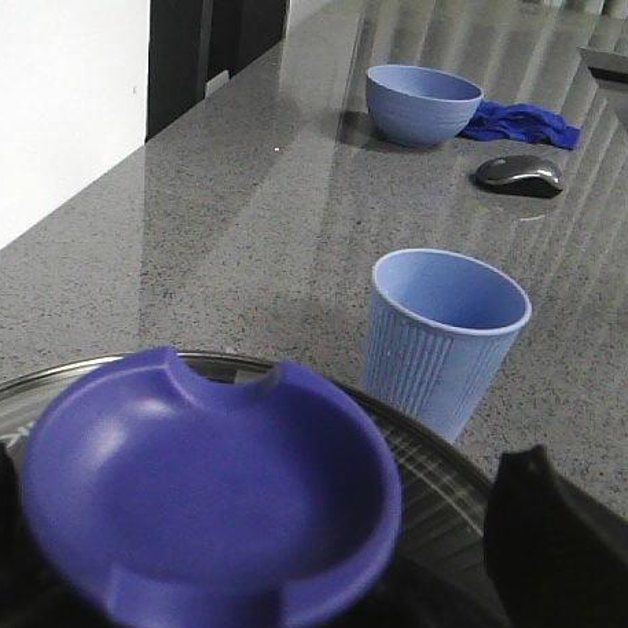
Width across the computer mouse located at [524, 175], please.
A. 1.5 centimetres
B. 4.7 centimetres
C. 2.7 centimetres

B

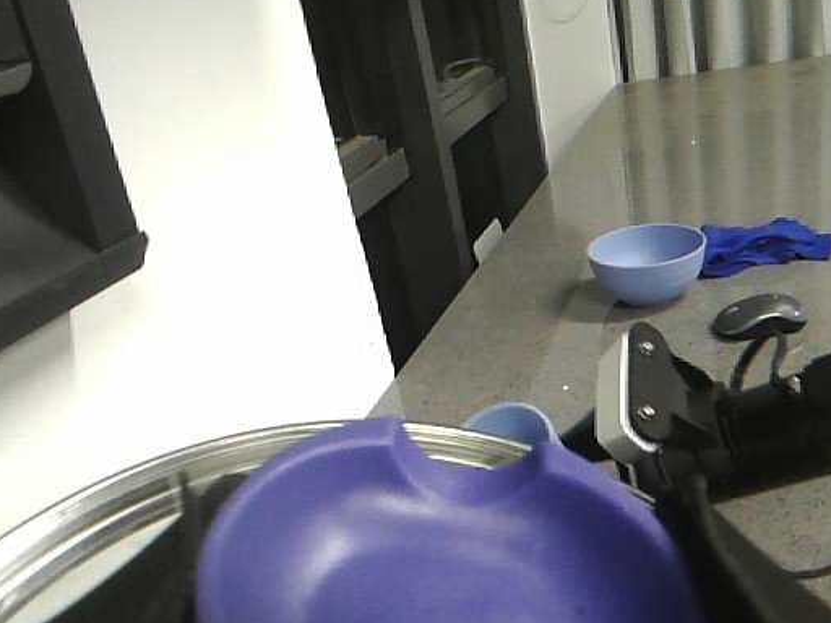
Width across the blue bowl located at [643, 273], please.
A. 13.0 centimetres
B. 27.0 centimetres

A

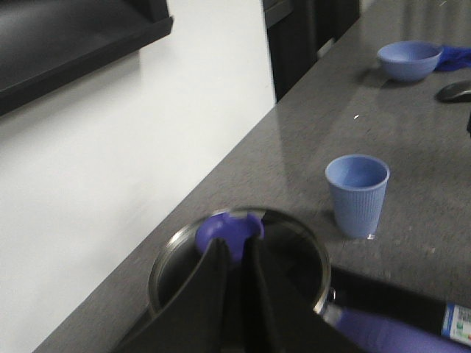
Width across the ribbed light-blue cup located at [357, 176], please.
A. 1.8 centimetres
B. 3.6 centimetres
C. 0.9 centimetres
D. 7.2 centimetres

D

